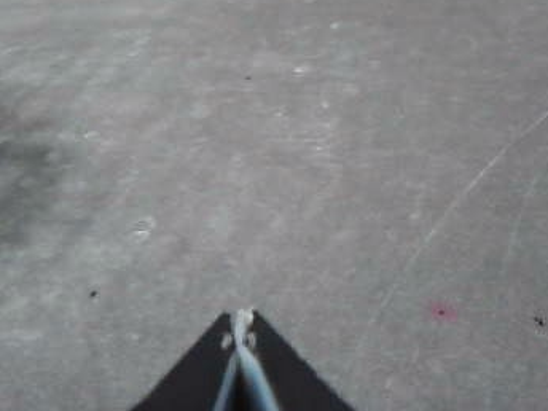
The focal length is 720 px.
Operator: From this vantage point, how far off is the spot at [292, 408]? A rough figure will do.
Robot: 9 cm
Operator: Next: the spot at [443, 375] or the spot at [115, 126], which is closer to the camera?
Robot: the spot at [443, 375]
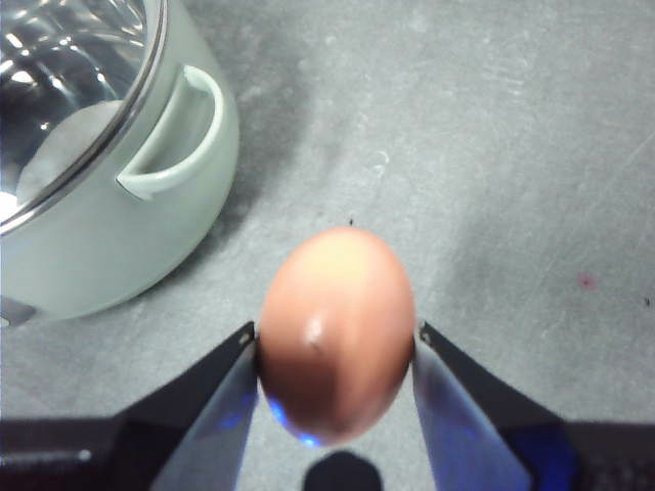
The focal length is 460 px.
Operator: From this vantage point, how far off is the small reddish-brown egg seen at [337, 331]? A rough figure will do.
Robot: 10 cm
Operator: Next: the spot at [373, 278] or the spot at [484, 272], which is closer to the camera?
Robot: the spot at [373, 278]
